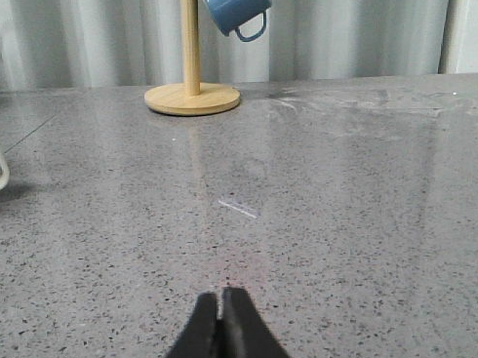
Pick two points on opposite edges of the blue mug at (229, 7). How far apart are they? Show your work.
Actual span ≈ 7.4 cm
Edges: (207, 7), (269, 7)
Span in pixels = 269 − 207 = 62 px
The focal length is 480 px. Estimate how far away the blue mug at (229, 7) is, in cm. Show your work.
Distance = focal length × actual span ÷ span in pixels = 480 × 7.4 ÷ 62 = 57.3 cm
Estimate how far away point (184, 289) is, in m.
0.269
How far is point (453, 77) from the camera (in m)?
0.723
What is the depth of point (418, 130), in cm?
50.9
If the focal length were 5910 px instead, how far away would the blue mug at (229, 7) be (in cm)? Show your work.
Distance = focal length × actual span ÷ span in pixels = 5910 × 7.4 ÷ 62 = 705.4 cm
